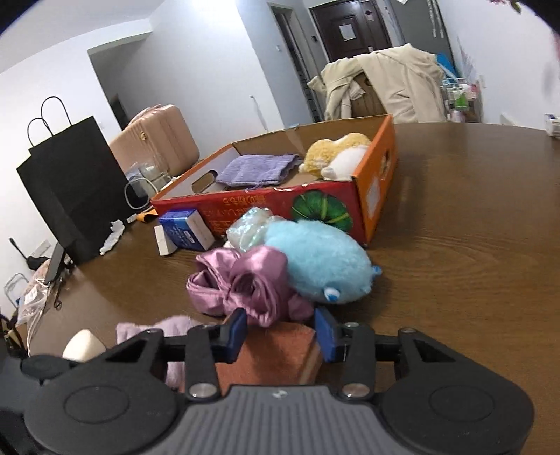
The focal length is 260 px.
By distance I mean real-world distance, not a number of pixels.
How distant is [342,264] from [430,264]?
9.1 cm

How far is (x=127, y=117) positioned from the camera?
3537 mm

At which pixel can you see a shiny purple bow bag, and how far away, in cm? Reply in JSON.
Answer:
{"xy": [245, 287], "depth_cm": 15.3}

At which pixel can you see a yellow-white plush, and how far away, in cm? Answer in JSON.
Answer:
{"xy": [341, 157], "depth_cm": 29.4}

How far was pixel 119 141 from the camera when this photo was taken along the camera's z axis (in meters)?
0.665

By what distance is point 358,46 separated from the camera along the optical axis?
3.205 meters

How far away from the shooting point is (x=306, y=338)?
0.132 metres

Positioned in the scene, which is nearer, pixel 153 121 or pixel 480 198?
pixel 480 198

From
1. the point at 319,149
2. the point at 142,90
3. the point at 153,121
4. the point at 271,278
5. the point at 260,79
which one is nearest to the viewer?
the point at 271,278

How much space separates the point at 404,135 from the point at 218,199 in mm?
381

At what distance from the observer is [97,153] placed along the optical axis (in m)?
0.543

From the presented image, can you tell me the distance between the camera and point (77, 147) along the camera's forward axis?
0.477 meters

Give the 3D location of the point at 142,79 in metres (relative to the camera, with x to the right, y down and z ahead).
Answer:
(-2.096, -2.622, 2.864)

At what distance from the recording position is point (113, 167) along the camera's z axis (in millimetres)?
603

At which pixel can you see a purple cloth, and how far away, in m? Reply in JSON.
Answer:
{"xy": [259, 168], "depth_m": 0.431}

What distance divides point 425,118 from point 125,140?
1.051 metres

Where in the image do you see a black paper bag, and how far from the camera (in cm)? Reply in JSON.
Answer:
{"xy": [74, 189], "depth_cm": 46.4}

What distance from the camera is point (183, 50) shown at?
235.2 cm

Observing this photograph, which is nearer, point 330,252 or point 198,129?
point 330,252

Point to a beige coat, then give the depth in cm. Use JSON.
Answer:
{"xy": [385, 84], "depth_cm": 81.3}

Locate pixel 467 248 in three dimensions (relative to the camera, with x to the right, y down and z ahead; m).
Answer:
(0.163, -0.004, 0.185)

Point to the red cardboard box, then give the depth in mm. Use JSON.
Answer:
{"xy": [315, 207], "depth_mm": 222}

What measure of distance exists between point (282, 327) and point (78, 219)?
0.594 meters
